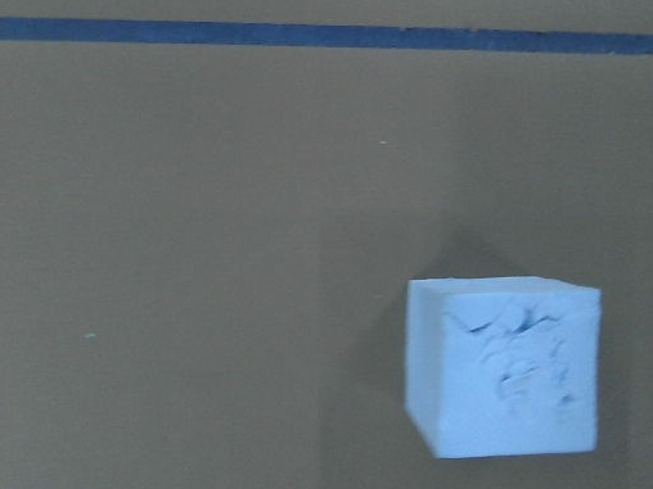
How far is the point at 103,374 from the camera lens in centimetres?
27.1

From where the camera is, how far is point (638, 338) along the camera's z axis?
0.944ft

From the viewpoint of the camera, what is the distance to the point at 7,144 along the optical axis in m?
0.27

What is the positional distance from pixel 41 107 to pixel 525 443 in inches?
9.67

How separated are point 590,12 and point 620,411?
0.19 m

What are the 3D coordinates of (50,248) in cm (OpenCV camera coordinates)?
(-12.3, 0.2, 26.8)

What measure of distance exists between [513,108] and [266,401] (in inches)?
7.04

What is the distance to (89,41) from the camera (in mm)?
266

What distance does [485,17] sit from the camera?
27.9 centimetres

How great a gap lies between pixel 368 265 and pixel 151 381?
11.3 centimetres

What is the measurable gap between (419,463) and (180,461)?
4.38 inches

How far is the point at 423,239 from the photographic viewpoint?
0.917 feet

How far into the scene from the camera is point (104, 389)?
271 millimetres

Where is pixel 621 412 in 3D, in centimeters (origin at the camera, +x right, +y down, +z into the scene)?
(14.3, 8.1, 28.8)

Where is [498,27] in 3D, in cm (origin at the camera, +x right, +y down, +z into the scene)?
(8.0, -10.1, 28.0)

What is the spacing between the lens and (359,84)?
0.904 feet

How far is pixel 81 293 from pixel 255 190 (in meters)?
0.09

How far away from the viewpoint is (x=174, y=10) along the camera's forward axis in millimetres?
269
